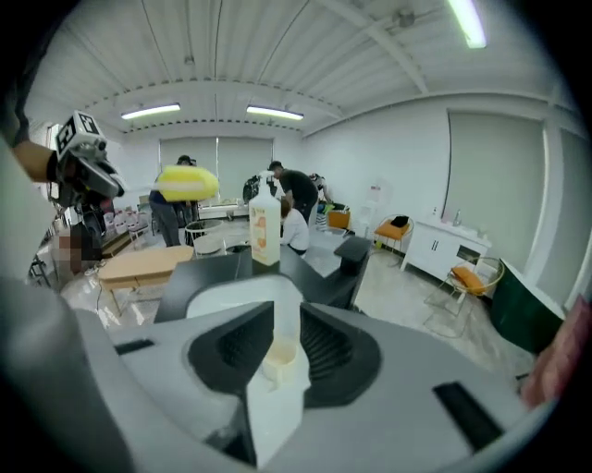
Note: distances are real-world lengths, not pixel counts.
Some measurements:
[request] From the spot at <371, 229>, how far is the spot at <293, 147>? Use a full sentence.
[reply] Measured in 3D, the distance from the spot at <371, 229> to the spot at <293, 147> is 340 centimetres.
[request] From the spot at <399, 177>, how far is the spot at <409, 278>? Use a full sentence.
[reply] Measured in 3D, the distance from the spot at <399, 177> to the spot at <409, 278> is 168 centimetres.
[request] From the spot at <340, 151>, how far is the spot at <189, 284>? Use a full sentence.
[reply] Measured in 3D, the distance from the spot at <340, 151> to the spot at <189, 284> is 370 centimetres.
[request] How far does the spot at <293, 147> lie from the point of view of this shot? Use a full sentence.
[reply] The spot at <293, 147> appears at a camera distance of 397 centimetres.
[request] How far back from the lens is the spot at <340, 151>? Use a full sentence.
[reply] The distance between the camera and the spot at <340, 151> comes out to 293 centimetres.
